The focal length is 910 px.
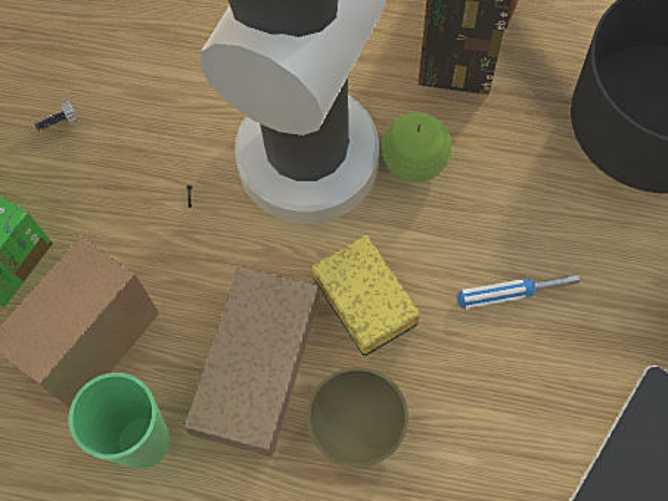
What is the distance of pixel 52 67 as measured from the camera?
0.927 m

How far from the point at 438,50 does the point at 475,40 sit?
0.039 m

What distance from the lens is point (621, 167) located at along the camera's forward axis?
32.93 inches

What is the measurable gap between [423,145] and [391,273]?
11.9 centimetres

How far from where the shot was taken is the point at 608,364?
791 mm

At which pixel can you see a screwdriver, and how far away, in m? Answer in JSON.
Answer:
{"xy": [509, 291], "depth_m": 0.802}

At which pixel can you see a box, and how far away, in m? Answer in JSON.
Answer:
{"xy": [75, 321], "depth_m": 0.717}

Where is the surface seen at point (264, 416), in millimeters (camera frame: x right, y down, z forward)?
(-57, 137, 749)

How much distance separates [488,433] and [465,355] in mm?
71

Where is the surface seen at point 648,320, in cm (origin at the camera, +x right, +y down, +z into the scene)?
(27.8, 6.2, 80.6)

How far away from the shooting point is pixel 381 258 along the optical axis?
80.4 cm

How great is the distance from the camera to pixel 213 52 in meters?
0.656

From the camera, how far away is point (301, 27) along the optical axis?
0.631 m

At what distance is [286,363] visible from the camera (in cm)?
76.7

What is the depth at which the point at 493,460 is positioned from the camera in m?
0.762

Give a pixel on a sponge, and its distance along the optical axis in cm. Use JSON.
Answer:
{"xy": [366, 295], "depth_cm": 79.0}
